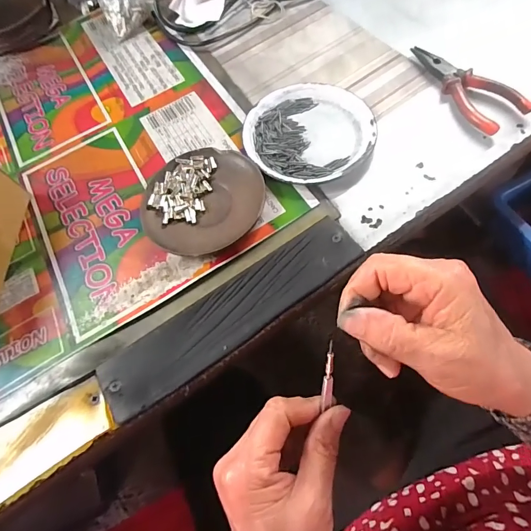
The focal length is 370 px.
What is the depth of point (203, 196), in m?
0.35
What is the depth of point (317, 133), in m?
0.38
